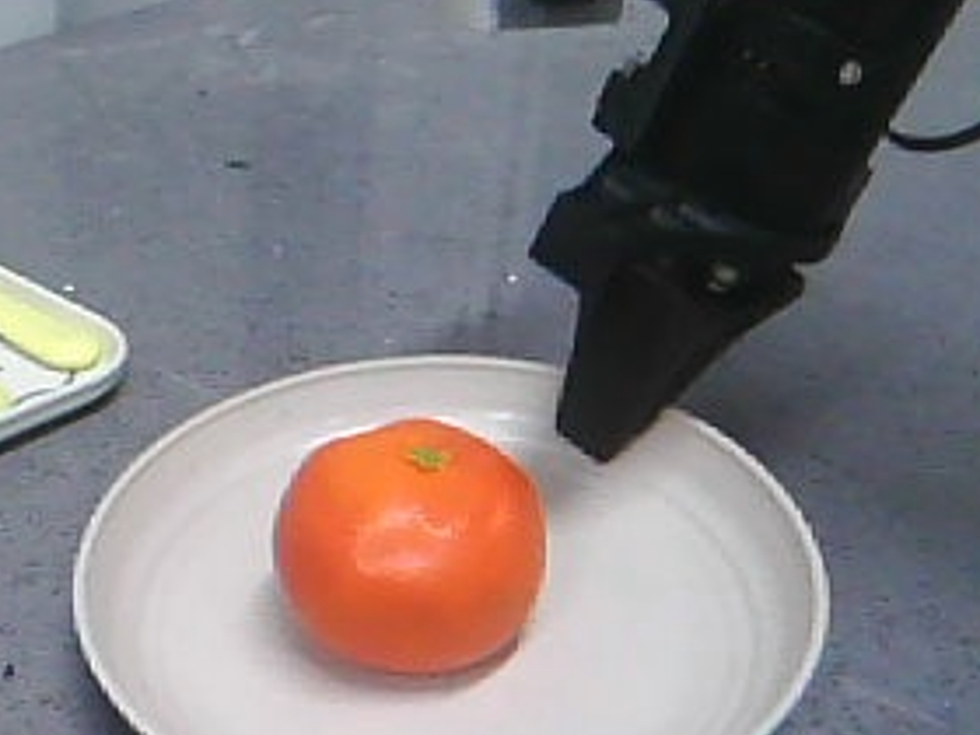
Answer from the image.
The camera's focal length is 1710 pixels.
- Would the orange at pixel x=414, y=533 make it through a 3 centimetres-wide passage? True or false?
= False.
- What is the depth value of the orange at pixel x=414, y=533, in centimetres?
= 43.2
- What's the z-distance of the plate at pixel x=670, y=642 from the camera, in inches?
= 18.9
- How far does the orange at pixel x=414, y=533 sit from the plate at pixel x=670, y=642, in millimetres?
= 94
